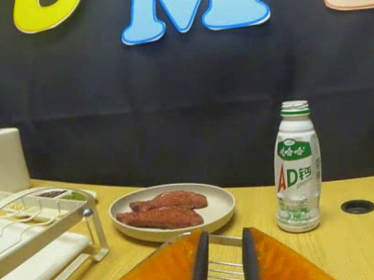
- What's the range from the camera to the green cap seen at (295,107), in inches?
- 13.7 inches
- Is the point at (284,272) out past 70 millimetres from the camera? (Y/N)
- Y
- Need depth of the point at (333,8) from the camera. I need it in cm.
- 52.2 centimetres
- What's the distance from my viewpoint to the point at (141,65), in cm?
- 65.4 centimetres
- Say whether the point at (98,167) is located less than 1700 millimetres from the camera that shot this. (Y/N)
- Y
